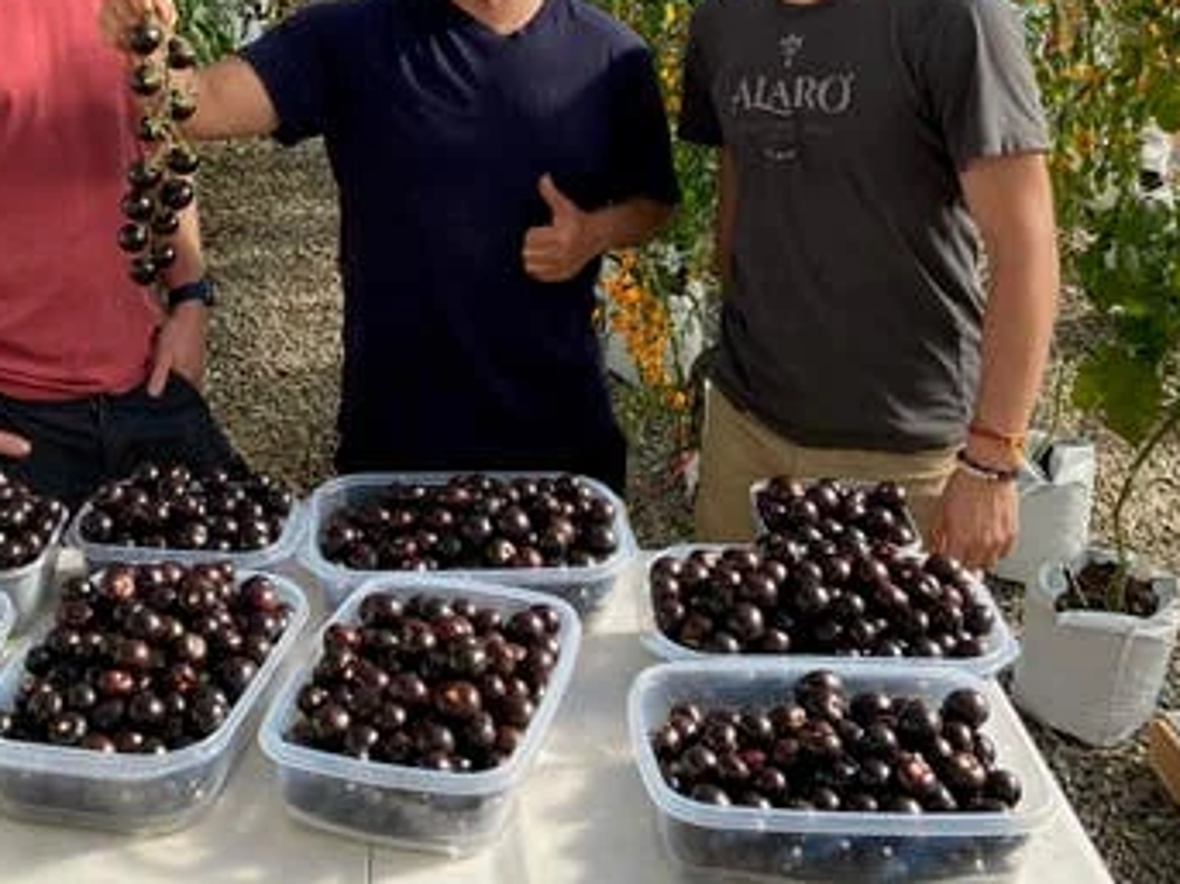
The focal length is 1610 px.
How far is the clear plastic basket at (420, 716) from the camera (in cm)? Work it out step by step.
Endpoints: (264, 715), (556, 715)
Actual size ≈ 29.8 cm
Size in the image = 556 - 264 = 292 px
Distance = focal length × actual size / size in the image = 1610 × 29.8 / 292 = 164.3 cm
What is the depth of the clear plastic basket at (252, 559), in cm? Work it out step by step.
Endpoints: (69, 544), (304, 537)
Actual size ≈ 29.8 cm
Size in the image = √((304 - 69)² + (544 - 537)²) = 235 px
Distance = focal length × actual size / size in the image = 1610 × 29.8 / 235 = 204.2 cm
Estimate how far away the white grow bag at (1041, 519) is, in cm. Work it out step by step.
Endpoints: (1070, 440), (1028, 586)
Actual size ≈ 38.9 cm
Size in the image = √((1070 - 1028)² + (586 - 440)²) = 152 px
Distance = focal length × actual size / size in the image = 1610 × 38.9 / 152 = 412.0 cm
